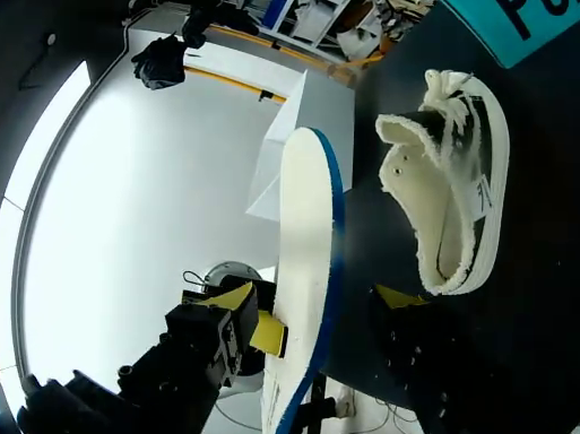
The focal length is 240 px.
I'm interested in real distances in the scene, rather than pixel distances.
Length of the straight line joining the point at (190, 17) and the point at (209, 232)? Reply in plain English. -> My estimate is 1.74 meters.
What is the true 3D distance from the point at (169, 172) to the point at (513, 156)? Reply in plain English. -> About 1.76 meters apart.
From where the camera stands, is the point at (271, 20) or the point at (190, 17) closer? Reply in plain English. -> Going with the point at (190, 17).
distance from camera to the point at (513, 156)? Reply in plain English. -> Maybe 0.16 meters.
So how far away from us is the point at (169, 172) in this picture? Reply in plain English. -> Approximately 1.52 meters.
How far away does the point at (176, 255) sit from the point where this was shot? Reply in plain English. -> The camera is 1.45 meters from the point at (176, 255).
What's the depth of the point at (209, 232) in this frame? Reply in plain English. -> Roughly 1.56 meters from the viewpoint.
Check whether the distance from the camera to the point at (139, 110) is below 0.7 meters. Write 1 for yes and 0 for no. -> 0
